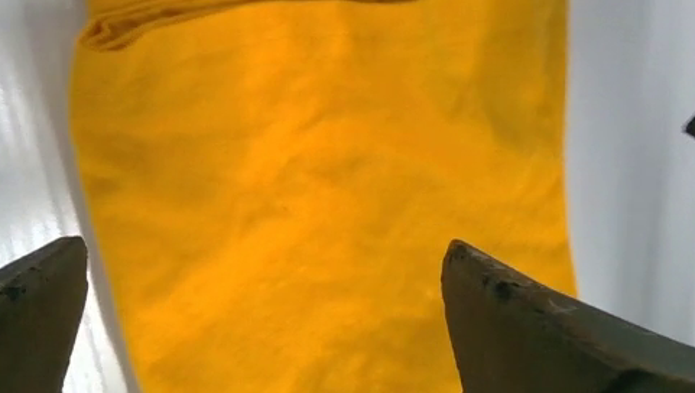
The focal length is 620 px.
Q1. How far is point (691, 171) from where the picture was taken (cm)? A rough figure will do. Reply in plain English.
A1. Close to 42 cm.

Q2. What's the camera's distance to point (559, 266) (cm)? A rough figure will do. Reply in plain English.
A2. Point (559, 266) sits about 34 cm away.

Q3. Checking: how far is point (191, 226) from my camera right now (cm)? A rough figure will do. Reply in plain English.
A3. Roughly 21 cm.

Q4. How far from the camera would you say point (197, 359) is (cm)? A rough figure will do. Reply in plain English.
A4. I'd estimate 22 cm.

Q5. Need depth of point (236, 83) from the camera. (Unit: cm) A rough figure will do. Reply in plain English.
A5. Close to 20 cm.

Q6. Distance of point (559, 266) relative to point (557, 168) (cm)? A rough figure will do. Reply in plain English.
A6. About 5 cm, straight-line.

